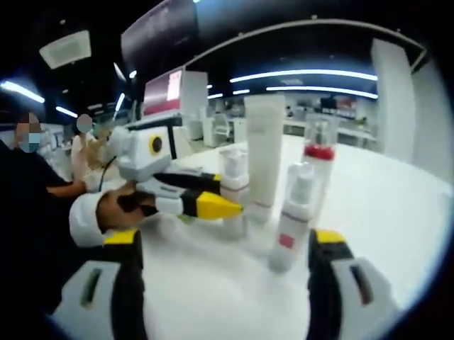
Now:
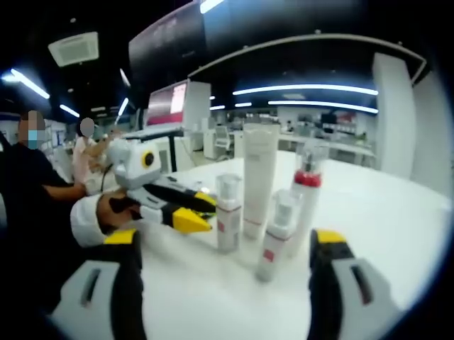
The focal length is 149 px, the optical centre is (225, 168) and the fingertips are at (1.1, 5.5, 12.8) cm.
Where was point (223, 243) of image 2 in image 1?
[231, 229]
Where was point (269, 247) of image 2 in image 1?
[285, 231]
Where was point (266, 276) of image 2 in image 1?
[283, 265]
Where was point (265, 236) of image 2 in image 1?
[281, 217]
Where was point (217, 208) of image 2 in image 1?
[222, 189]
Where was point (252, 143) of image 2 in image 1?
[257, 115]
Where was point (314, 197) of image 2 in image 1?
[328, 173]
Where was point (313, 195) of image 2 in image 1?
[327, 170]
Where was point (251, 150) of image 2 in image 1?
[255, 123]
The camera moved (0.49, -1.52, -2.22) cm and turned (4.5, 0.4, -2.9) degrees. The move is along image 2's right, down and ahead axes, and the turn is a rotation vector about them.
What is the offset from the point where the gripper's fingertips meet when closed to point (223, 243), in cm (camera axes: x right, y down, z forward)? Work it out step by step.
In image 1: (231, 229)
Lens distortion: small
With the camera's turn undone = (231, 229) rotated by (-4.5, -0.4, 2.9) degrees = (227, 243)
Shift in x = 227 - 223 = 4 px, too small to triangulate
Depth ≈ 19.8 cm
Right of the camera ≈ -0.3 cm
Down from the camera ≈ 11.0 cm
From the fingertips = (right, down, depth) - fingertips = (-0.3, 11.0, 19.8) - (1.1, 5.5, 12.8) = (-1.4, 5.5, 7.0) cm
Between the fingers? no
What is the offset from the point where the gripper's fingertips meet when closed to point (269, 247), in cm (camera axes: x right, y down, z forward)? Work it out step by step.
In image 1: (285, 231)
Lens distortion: too large to triangulate
Depth ≈ 13.8 cm
Right of the camera ≈ 4.6 cm
Down from the camera ≈ 8.5 cm
From the fingertips = (right, down, depth) - fingertips = (4.6, 8.5, 13.8) - (1.1, 5.5, 12.8) = (3.5, 3.0, 1.0) cm
Between the fingers? no
